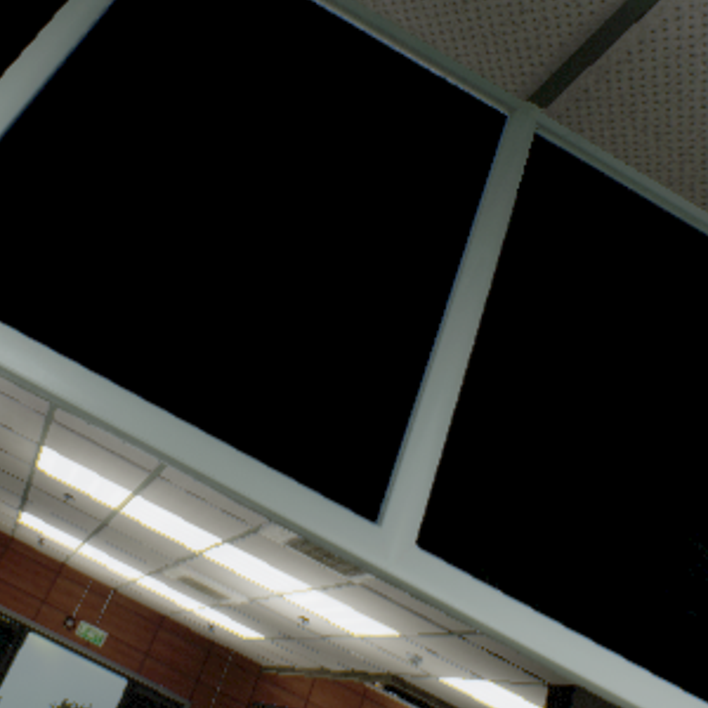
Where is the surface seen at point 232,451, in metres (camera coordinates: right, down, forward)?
(-0.23, 0.17, 1.38)

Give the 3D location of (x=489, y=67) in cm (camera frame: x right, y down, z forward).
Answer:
(35, -76, 200)

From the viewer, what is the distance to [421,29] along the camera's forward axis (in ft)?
6.41

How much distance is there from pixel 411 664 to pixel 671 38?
8.28 metres

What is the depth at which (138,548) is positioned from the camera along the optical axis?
9371 millimetres

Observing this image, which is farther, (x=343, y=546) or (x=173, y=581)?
(x=173, y=581)

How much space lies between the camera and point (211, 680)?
13.6 metres

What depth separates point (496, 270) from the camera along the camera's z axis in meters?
1.85

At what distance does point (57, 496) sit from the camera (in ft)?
28.2

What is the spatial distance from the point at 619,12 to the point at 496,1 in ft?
0.91

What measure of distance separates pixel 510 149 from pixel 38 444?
6.25 m

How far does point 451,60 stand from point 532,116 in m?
0.26

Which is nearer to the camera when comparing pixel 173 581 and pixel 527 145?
pixel 527 145

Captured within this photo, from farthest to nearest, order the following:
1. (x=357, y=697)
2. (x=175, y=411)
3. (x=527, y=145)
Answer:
(x=357, y=697)
(x=527, y=145)
(x=175, y=411)

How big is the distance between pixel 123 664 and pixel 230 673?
190cm

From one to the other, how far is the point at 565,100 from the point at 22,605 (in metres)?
13.2

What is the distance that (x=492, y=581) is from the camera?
1.56m

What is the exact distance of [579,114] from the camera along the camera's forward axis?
2.05m

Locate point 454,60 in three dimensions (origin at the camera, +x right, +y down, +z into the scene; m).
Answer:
(0.26, -0.79, 2.01)

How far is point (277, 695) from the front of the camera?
46.0ft

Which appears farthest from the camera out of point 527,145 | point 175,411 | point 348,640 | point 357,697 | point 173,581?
point 357,697

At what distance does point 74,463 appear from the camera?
7046 millimetres

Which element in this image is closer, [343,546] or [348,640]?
[343,546]
